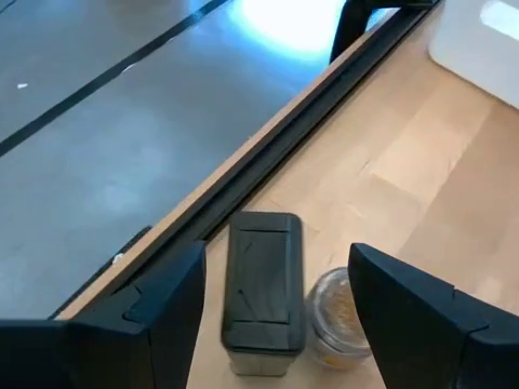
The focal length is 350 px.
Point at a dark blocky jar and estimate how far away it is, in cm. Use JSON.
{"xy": [263, 283], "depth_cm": 13.5}
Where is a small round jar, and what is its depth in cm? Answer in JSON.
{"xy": [336, 318], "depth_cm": 15.9}
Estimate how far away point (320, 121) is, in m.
0.292
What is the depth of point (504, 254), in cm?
22.5
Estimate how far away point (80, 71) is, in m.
1.690
